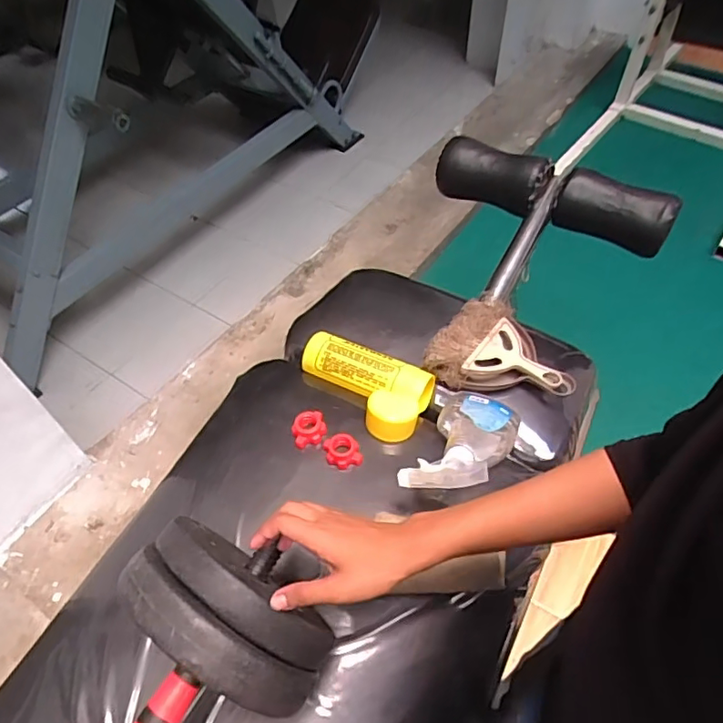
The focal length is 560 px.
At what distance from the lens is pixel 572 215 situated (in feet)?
3.537

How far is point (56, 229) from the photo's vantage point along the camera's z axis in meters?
1.700

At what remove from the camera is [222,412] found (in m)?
0.751

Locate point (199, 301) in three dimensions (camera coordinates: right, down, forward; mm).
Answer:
(-608, -224, 2098)

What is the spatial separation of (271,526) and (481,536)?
17.2 cm

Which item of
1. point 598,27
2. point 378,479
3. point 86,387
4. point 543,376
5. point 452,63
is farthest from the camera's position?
point 452,63

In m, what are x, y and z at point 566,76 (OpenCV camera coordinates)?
(0.765, -1.060, 2.078)

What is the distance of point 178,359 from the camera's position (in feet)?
6.397

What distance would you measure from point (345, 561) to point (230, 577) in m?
0.091

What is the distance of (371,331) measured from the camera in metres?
0.884

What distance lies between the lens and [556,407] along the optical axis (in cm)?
78.2

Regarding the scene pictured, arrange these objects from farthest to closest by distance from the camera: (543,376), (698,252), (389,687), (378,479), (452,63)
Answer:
(452,63)
(698,252)
(543,376)
(378,479)
(389,687)

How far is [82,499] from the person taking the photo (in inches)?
51.25

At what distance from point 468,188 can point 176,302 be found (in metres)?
1.316

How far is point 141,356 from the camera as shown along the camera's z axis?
1936mm

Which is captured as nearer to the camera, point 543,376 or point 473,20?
point 543,376

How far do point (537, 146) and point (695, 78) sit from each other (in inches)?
23.50

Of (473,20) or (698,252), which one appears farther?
(473,20)

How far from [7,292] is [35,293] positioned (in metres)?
0.568

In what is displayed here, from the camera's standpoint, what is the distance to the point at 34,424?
3.838 feet

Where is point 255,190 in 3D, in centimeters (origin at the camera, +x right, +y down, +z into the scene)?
(-46.4, -74.7, 244.0)

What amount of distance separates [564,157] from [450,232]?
1.929ft

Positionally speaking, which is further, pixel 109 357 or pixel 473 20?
pixel 473 20
